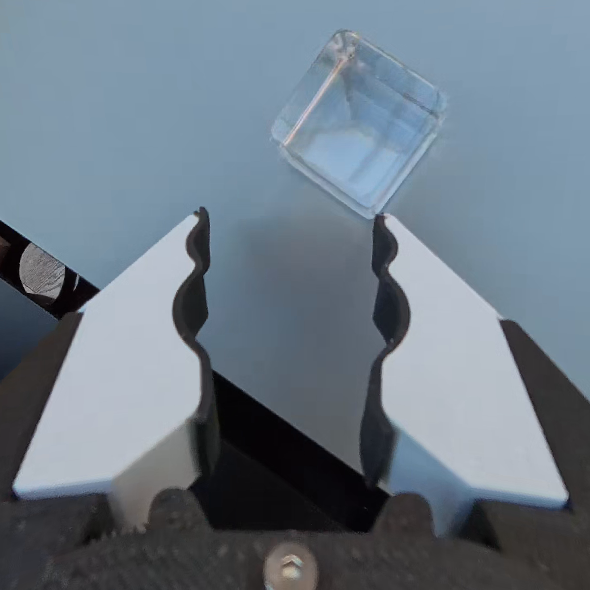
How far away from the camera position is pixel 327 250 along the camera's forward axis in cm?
16.5

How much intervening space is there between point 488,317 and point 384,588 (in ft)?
0.186

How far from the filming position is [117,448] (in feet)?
0.225

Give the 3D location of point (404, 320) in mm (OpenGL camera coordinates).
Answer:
(22, -4, -93)

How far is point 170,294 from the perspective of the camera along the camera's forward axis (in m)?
0.097

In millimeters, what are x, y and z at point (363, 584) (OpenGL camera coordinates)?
(7, -31, -52)

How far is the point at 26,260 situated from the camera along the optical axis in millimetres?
194

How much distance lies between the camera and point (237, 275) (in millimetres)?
172

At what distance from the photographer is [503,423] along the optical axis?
0.239 feet

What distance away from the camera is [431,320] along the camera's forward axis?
91 millimetres

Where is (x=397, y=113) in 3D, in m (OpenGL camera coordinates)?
(0.035, 0.063, -0.150)

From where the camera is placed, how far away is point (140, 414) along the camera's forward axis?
0.240 ft

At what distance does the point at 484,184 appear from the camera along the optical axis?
15.3cm
